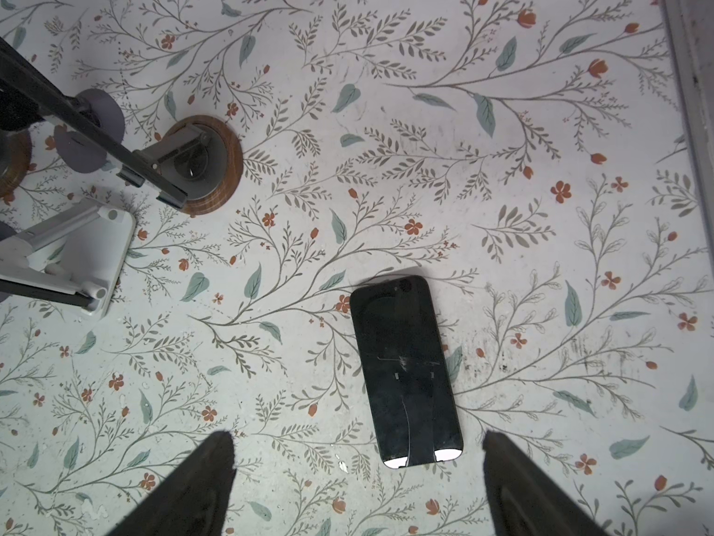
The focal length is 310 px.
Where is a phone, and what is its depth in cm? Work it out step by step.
Location: (391, 307)
Endpoints: (365, 382), (445, 364)
Apparent size = √((445 − 365)² + (382 − 364)²) = 82 px
Actual size ≈ 7.0 cm
Depth = focal length × actual size ÷ apparent size = 310 × 7.0 ÷ 82 = 26.5 cm
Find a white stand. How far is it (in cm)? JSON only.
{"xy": [93, 229], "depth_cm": 31.7}
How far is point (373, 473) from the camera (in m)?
0.273
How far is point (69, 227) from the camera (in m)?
0.281
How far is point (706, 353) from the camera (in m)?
0.246
